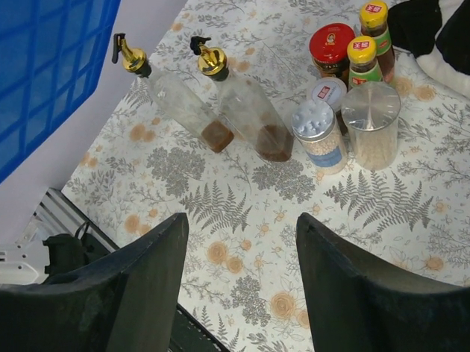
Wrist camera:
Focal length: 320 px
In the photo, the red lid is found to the right of the gripper.
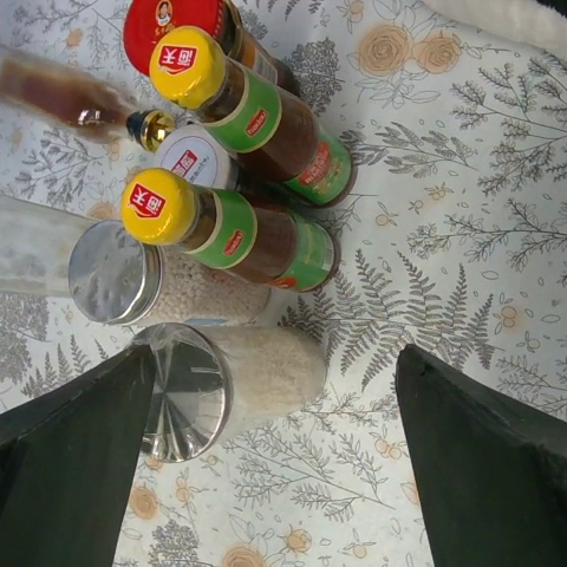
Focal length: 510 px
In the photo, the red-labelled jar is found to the left of the gripper.
